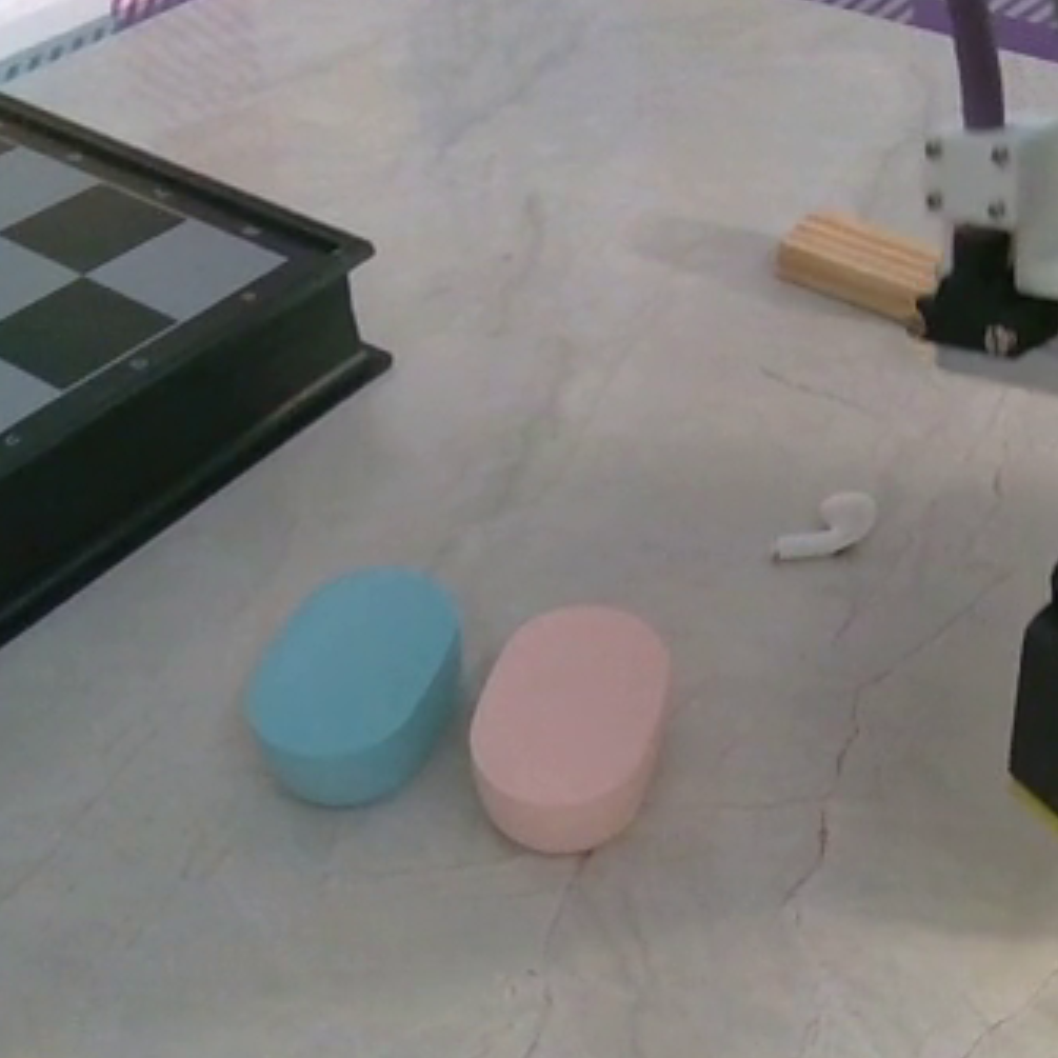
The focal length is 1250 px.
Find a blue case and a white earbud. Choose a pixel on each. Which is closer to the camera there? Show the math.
Blue case: pixel (355, 683), depth ≈ 27.9 cm
White earbud: pixel (847, 519), depth ≈ 35.2 cm
Depths: 27.9 < 35.2
Closer: blue case
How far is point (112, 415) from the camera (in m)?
0.317
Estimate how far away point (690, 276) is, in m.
0.441
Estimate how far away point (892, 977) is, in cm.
26.3
